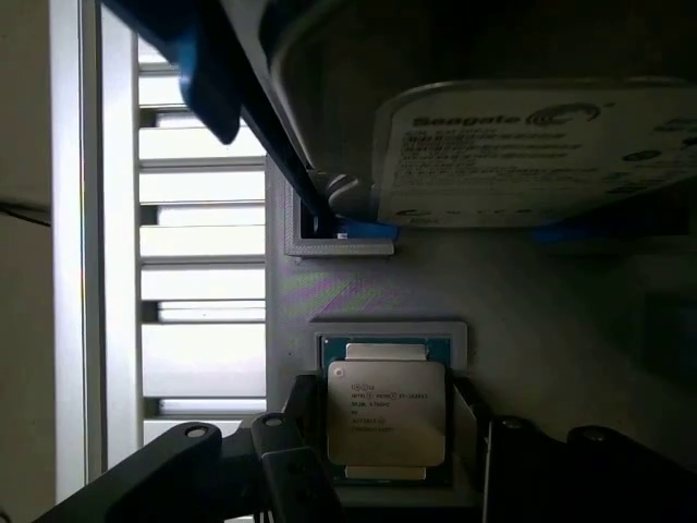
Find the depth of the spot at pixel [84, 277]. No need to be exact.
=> It's roughly 17 cm from the lens.
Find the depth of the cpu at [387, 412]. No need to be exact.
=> It's roughly 15 cm from the lens.
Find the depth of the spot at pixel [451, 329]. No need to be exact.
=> It's roughly 15 cm from the lens.
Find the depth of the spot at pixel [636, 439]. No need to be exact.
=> It's roughly 16 cm from the lens.
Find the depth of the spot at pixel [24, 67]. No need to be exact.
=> It's roughly 19 cm from the lens.
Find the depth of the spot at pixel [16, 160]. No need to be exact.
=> It's roughly 19 cm from the lens.
